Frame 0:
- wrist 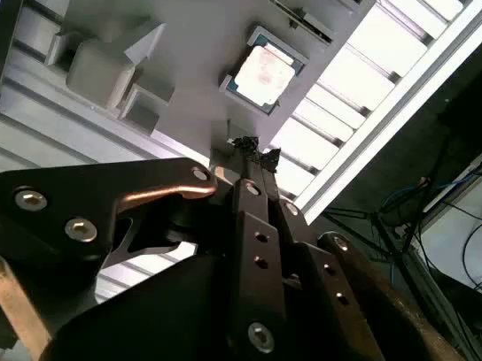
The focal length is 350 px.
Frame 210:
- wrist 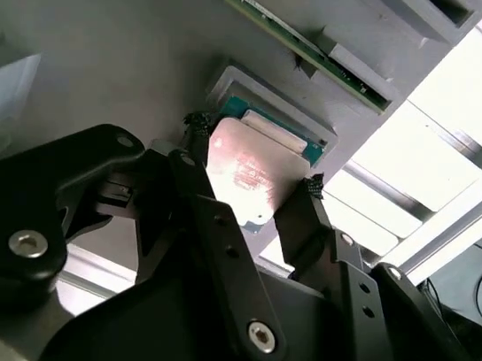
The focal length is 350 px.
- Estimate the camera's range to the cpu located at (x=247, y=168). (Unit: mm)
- 142 millimetres.
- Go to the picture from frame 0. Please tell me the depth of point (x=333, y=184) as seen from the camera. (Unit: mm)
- 398 millimetres.
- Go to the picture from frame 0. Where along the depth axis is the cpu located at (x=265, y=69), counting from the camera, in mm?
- 310 millimetres.
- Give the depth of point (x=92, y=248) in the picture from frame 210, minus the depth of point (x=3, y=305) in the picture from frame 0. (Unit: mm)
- 128 millimetres.
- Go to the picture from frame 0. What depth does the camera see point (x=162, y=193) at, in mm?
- 98 millimetres.
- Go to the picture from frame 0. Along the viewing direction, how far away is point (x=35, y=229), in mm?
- 66 millimetres.
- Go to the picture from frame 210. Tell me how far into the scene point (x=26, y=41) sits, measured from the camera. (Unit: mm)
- 140 millimetres.
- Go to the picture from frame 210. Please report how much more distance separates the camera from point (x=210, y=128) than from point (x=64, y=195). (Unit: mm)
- 57 millimetres.
